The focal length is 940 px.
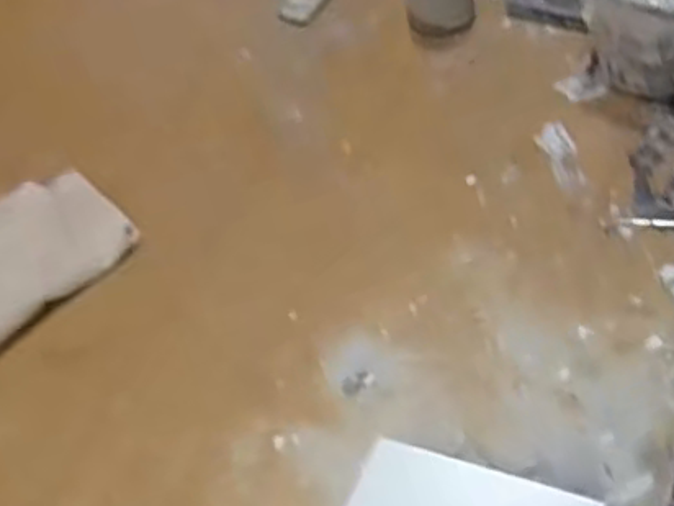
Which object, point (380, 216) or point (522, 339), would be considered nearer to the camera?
point (522, 339)

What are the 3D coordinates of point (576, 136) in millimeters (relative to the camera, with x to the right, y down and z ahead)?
(205, -100, 791)

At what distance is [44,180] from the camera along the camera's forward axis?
2.733 ft

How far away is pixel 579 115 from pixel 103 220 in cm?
40.1

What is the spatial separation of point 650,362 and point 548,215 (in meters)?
0.156

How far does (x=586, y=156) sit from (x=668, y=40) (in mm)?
114

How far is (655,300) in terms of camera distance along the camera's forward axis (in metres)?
0.671

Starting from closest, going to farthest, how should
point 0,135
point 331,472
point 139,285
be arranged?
1. point 331,472
2. point 139,285
3. point 0,135

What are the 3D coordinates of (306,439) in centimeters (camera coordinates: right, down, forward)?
(-1.8, 12.7, 65.0)

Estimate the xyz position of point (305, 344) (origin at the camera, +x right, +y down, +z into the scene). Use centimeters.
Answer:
(-2.1, 6.8, 70.3)

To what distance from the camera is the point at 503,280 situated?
0.706 m

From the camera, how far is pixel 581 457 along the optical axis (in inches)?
23.78

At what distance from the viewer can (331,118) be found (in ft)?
2.810

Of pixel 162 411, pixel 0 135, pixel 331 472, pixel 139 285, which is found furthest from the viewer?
pixel 0 135

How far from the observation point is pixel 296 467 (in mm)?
637

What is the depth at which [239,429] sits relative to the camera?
668mm

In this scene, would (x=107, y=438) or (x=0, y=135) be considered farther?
(x=0, y=135)

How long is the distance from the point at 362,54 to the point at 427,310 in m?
0.304

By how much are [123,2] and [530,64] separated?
37.6 centimetres

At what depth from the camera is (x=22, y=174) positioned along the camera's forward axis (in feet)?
2.759

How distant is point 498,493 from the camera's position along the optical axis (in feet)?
1.752

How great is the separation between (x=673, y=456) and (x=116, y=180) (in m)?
0.497
